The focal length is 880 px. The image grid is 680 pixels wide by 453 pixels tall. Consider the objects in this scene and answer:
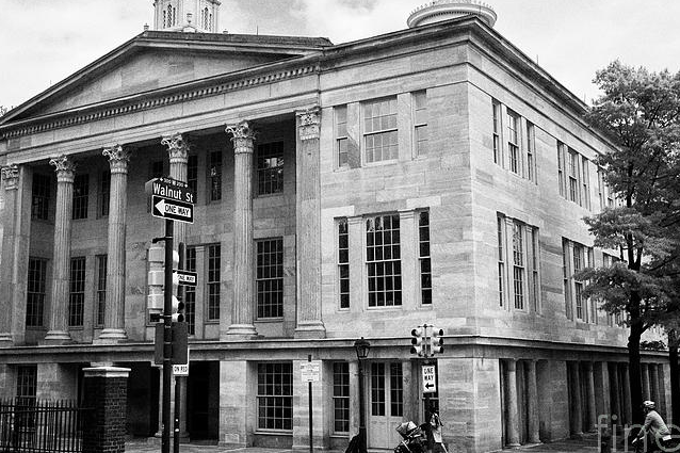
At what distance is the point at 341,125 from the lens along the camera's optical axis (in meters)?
33.0

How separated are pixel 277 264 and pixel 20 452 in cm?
1862

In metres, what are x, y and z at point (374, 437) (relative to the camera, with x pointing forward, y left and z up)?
(30.52, -1.18, -7.24)

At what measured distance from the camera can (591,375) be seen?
39.5 m

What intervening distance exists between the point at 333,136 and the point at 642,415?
1484 centimetres

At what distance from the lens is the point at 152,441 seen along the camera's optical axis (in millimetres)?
36323

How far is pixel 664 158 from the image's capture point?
104ft

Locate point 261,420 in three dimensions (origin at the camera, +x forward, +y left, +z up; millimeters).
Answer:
(33091, 2934, -7247)

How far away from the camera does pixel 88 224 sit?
138ft

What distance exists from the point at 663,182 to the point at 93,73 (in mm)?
25053

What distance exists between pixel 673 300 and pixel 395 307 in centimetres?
949

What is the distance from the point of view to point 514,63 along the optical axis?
3390 centimetres

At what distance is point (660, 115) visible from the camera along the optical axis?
105ft

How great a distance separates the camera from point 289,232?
3550 centimetres

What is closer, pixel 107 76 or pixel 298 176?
pixel 298 176

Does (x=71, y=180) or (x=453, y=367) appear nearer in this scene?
(x=453, y=367)

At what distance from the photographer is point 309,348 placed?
31.6 metres

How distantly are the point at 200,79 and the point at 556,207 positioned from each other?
51.8 ft

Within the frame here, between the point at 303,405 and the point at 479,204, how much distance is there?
9.37 m

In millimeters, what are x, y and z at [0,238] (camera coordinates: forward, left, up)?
(43128, 16790, -582)

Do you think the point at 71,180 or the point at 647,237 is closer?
the point at 647,237
